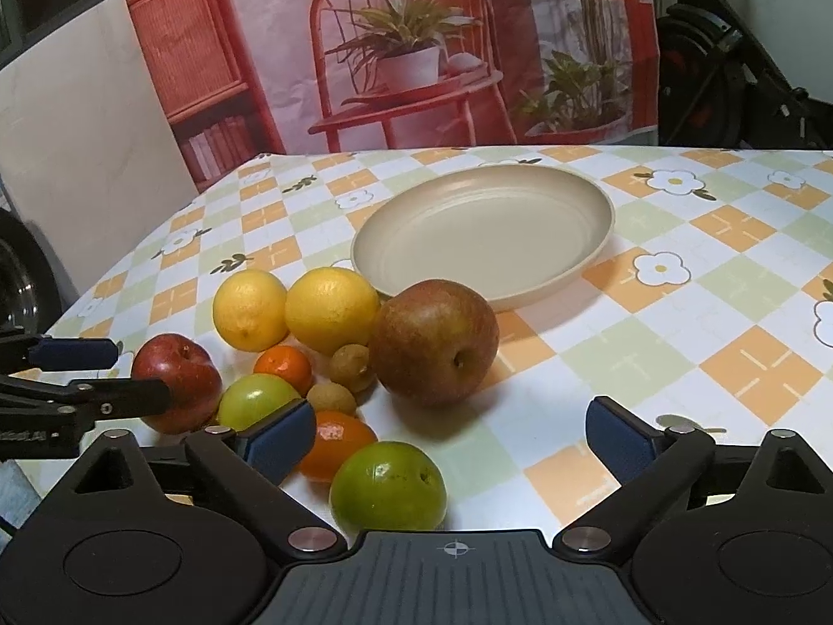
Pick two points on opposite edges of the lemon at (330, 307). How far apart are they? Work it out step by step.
Real size ≈ 5.2 cm
Edge pixels: (316, 351), (343, 269)
Size in the image = sqrt((343 - 316)^2 + (351 - 269)^2) = 86 px
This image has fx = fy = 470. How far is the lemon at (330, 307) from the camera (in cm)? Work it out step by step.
Depth = focal length * real size / size in the image = 470 * 5.2 / 86 = 28.4 cm
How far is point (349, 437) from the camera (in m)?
0.205
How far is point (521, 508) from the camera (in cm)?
19.0
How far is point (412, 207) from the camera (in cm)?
40.8
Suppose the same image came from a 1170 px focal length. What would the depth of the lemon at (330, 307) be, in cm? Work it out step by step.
Depth = focal length * real size / size in the image = 1170 * 5.2 / 86 = 70.7 cm
